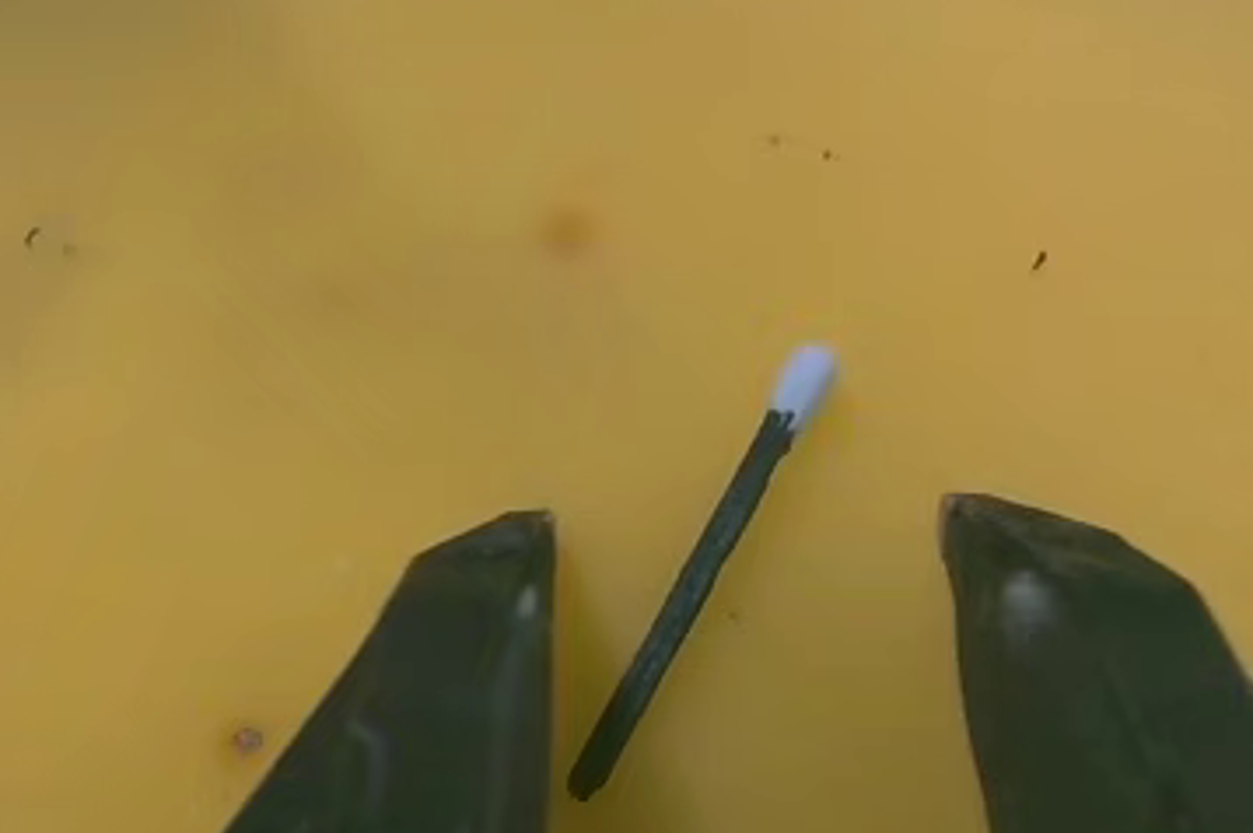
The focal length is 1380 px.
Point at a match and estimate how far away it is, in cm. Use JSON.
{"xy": [705, 568], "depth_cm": 10.7}
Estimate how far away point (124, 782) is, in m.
0.098
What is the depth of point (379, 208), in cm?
12.0
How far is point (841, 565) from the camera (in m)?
0.108
